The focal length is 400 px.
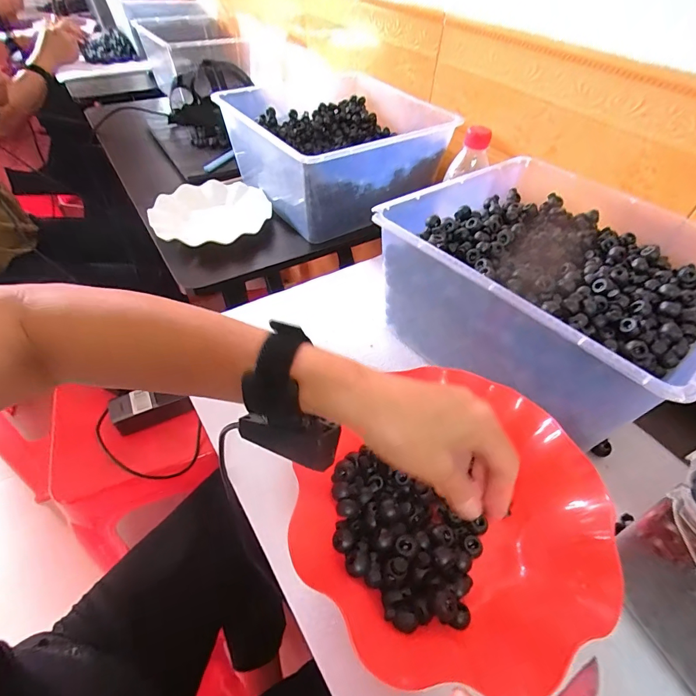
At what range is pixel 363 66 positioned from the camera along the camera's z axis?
2.866 feet

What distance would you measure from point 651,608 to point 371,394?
24.7 cm

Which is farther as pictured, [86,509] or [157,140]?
[157,140]

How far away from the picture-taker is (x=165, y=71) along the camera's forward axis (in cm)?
102.8

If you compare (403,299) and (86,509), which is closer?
(403,299)

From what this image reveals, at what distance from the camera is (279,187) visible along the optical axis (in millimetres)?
644

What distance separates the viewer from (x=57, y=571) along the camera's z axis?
3.350 ft

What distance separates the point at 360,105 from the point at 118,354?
70.6cm

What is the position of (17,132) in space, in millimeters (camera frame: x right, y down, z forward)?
(-814, -532, 990)

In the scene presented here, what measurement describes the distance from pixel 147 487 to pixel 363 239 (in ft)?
1.783

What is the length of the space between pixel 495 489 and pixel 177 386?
0.227 metres

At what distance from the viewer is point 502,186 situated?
528 mm

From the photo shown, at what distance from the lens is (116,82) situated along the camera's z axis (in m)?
0.974

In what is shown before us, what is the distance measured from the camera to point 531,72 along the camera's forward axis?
544mm

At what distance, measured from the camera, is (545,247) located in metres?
0.464

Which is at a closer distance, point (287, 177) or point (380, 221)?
point (380, 221)

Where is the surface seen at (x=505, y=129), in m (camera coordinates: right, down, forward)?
(0.242, -0.337, 0.620)

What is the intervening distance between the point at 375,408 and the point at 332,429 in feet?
0.211

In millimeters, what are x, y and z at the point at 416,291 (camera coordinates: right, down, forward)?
(71, -59, 416)

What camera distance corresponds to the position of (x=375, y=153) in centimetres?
56.3

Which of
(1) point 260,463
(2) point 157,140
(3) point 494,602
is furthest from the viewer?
(2) point 157,140

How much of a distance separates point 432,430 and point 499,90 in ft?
1.932

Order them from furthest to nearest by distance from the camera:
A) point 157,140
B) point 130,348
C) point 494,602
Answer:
point 157,140
point 494,602
point 130,348
